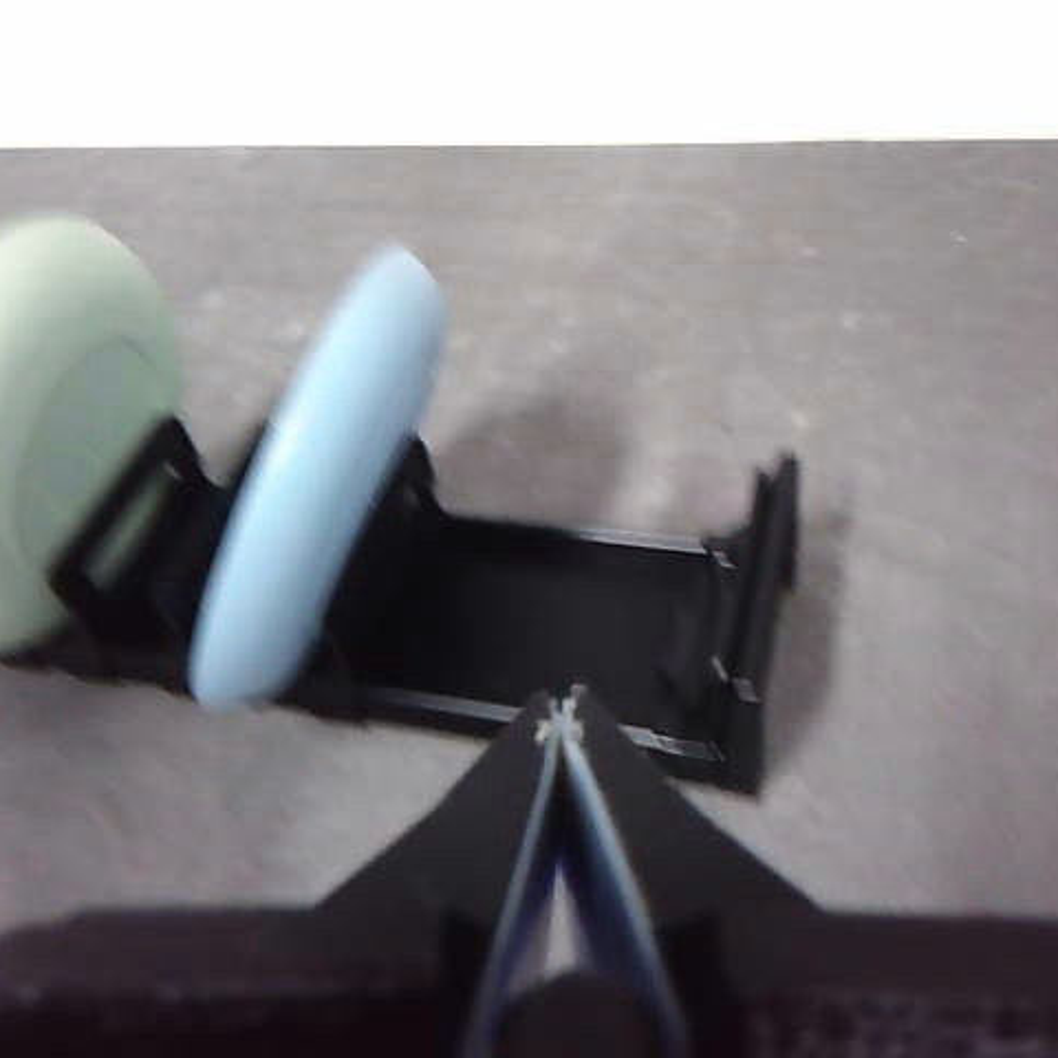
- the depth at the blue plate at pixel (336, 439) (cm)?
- Maybe 32.4 cm.
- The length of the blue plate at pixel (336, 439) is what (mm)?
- Estimated 184 mm.
